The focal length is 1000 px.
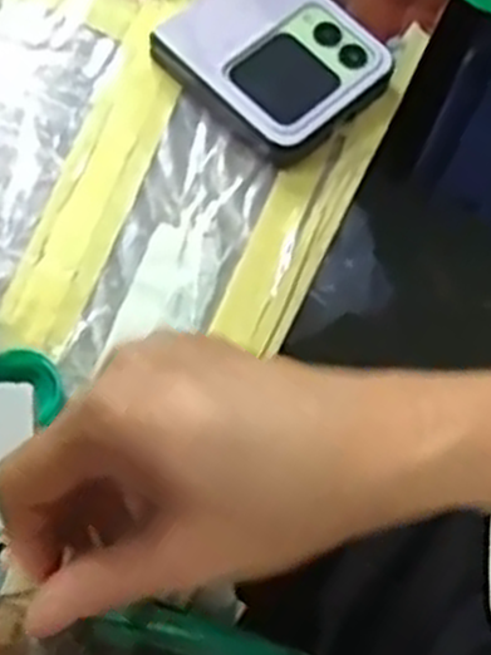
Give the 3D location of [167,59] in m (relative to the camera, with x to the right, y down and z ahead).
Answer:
(-0.036, -0.122, 0.461)

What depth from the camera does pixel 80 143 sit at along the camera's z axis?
45.3 centimetres

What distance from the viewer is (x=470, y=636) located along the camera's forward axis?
423mm

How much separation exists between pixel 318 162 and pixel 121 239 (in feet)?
0.319

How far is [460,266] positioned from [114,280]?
873 millimetres

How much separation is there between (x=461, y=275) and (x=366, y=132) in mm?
795

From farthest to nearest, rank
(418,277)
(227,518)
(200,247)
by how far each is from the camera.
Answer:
(418,277) → (200,247) → (227,518)

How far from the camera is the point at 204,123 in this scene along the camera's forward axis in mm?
462

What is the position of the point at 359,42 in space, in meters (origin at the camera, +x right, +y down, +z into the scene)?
(0.052, -0.130, 0.466)

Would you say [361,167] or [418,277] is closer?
[361,167]

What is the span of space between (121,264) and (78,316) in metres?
0.030

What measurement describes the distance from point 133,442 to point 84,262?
0.572 feet

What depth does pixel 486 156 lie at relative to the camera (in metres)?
1.153

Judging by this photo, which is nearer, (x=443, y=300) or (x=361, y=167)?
(x=361, y=167)

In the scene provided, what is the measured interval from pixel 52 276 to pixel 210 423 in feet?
0.583

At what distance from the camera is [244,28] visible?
0.462 m

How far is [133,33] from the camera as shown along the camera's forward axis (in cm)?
48.1

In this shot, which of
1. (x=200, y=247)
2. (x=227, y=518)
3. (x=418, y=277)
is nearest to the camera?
(x=227, y=518)

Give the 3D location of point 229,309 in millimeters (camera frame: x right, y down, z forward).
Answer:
(-7, -8, 424)

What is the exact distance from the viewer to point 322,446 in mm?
268

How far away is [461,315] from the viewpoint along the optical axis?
1.242 m

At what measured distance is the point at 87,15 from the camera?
484 millimetres
